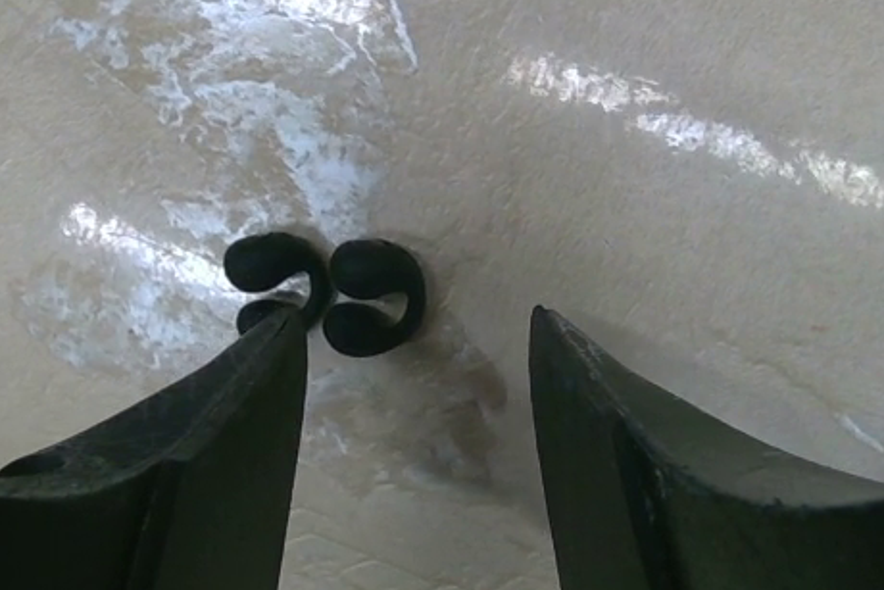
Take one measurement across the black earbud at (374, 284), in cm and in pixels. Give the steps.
Actual size: about 2.6 cm
Opposite edges: (374, 241), (374, 354)
Size in pixels = 354 - 241 = 113 px
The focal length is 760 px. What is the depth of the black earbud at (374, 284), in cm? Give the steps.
Distance = focal length * actual size / size in pixels = 760 * 2.6 / 113 = 17.5 cm
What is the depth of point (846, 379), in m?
0.162
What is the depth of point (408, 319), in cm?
17.3
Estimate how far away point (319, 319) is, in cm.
17.8
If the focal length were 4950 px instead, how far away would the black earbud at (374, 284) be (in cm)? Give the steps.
Distance = focal length * actual size / size in pixels = 4950 * 2.6 / 113 = 113.9 cm
